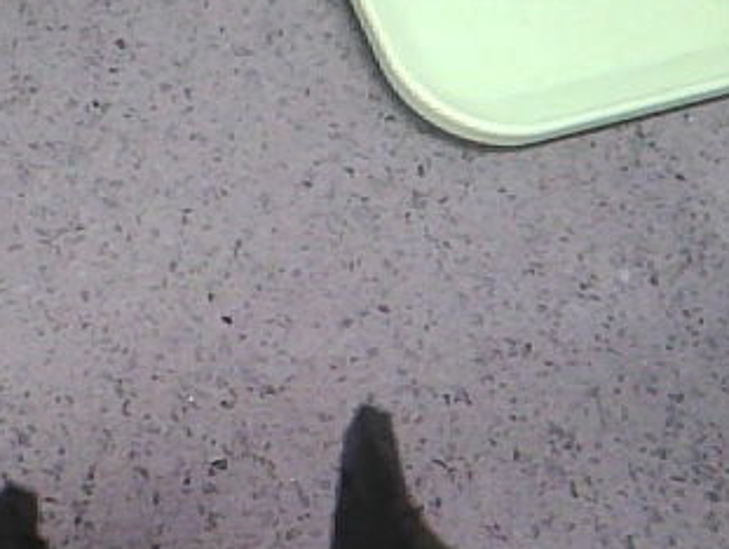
Q1. From the camera's viewpoint, is the point at (36, 414) closer in than the point at (160, 36)?
[a] Yes
[b] No
A1. a

Q2. What's the distance to the point at (627, 543) from the camera position?
[a] 0.436 m
[b] 0.289 m
[c] 0.191 m
[d] 0.126 m
A2. b

Q3. Depth reading at the point at (305, 240)?
[a] 0.539 m
[b] 0.960 m
[c] 1.710 m
[d] 0.303 m
A3. d

Q4. distance camera the point at (399, 38)
[a] 0.109 m
[b] 0.586 m
[c] 0.334 m
[d] 0.190 m
A4. c

Q5. Camera distance of the point at (99, 191)?
[a] 0.077 m
[b] 0.293 m
[c] 0.571 m
[d] 0.150 m
A5. b

Q6. Depth of the point at (242, 278) from the viewer?
[a] 0.293 m
[b] 1.019 m
[c] 0.673 m
[d] 0.444 m
A6. a

